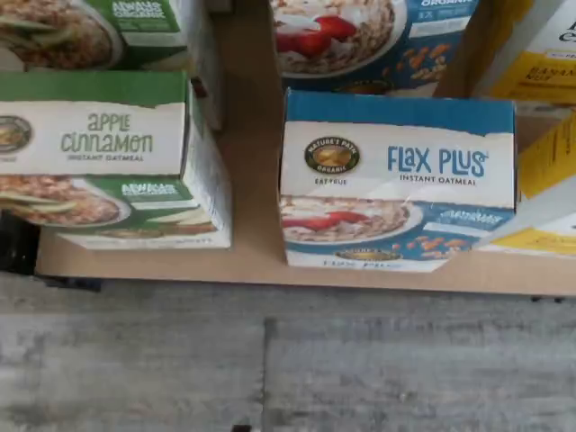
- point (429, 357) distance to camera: 539 millimeters
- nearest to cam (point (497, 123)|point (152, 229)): point (497, 123)
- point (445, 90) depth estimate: 520 millimeters
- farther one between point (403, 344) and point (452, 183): point (403, 344)
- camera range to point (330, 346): 543 millimeters
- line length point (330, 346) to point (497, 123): 315 millimeters
